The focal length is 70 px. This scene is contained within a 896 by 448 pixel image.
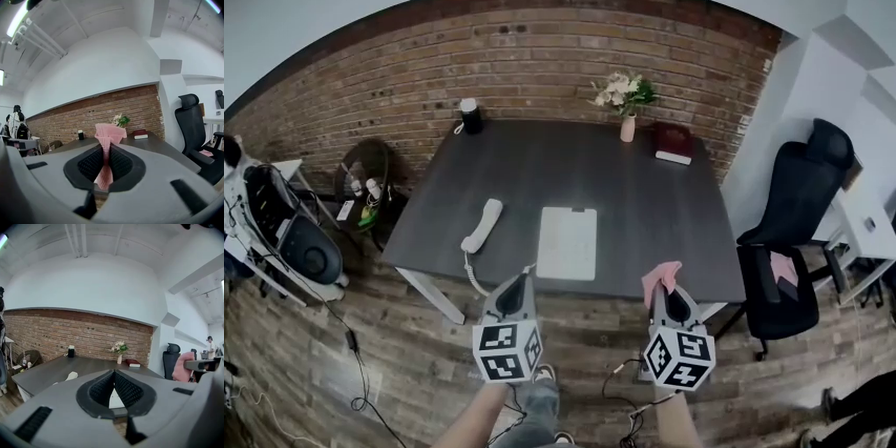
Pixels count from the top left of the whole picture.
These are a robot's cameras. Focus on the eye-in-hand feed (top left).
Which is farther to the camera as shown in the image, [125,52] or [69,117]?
[69,117]

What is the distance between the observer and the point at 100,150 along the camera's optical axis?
0.090m

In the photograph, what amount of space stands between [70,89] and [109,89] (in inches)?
28.64

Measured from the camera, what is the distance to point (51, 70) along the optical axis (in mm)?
1191

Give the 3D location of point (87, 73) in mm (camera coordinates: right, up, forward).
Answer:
(-411, 657, 962)

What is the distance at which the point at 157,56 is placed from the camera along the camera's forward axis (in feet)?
1.933

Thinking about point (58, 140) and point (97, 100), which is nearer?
point (97, 100)

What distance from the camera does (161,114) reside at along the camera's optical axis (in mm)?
883

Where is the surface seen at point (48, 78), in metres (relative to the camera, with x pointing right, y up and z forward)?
(-1.686, 0.899, 1.187)

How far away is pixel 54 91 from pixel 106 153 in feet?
5.536

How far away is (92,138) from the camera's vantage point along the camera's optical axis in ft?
3.257

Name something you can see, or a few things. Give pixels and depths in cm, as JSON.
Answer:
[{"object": "crumpled pink cloth", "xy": [110, 133], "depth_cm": 11.6}]

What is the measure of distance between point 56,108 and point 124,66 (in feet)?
5.391

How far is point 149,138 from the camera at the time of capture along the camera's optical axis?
652mm

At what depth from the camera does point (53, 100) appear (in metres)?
1.101

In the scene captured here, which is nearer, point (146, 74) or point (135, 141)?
point (135, 141)

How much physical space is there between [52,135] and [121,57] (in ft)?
7.446

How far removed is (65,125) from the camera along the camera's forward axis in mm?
1174
